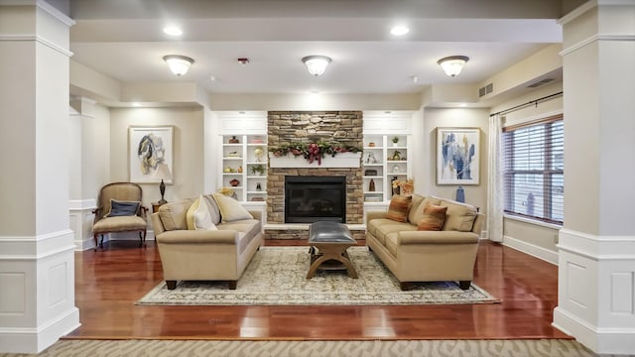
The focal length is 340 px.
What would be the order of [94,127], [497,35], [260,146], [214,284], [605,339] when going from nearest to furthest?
[605,339]
[497,35]
[214,284]
[94,127]
[260,146]

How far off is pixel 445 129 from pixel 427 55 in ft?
7.87

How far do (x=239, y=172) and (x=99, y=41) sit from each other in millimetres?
4332

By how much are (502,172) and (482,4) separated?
4.06 m

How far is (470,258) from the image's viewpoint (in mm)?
3760

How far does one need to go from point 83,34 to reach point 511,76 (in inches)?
213

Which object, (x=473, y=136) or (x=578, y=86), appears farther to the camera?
(x=473, y=136)

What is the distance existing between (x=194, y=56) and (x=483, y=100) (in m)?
4.76

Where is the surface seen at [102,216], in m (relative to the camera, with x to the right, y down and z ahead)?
(-3.89, 0.69, 6.23)

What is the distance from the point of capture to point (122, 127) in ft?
21.6

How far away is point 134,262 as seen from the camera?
197 inches

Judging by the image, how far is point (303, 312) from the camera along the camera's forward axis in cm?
321

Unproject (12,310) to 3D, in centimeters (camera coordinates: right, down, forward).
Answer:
(-227, 99, 256)

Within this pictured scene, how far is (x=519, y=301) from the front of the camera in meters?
3.50

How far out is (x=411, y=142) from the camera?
730cm

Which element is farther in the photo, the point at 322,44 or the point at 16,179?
the point at 322,44

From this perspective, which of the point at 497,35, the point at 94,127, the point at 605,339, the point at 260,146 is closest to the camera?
the point at 605,339

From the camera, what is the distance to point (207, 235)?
3709mm

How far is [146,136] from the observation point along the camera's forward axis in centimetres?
654

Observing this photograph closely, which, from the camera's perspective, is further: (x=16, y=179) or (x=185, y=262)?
(x=185, y=262)

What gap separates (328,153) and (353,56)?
273 centimetres

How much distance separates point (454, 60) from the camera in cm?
463

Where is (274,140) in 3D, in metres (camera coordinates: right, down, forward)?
(-0.90, -0.79, 7.15)
